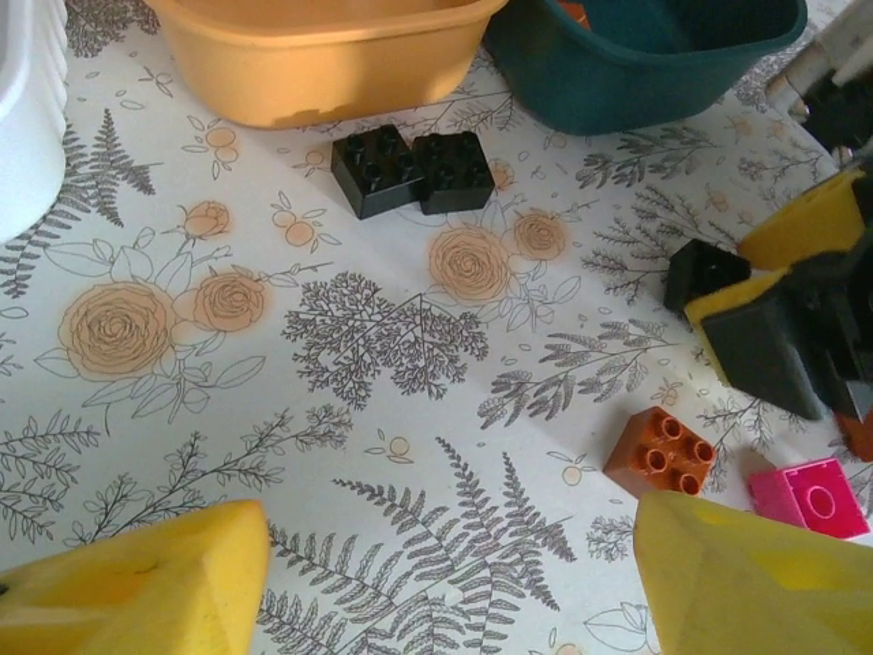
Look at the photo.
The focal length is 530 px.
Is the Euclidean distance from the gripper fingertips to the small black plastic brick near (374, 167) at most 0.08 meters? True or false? false
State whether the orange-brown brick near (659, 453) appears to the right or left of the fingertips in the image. right
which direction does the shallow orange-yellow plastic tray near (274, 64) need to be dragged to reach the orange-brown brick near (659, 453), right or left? right
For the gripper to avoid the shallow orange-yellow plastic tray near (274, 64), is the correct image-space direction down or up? down
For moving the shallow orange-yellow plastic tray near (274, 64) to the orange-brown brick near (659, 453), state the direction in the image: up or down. down
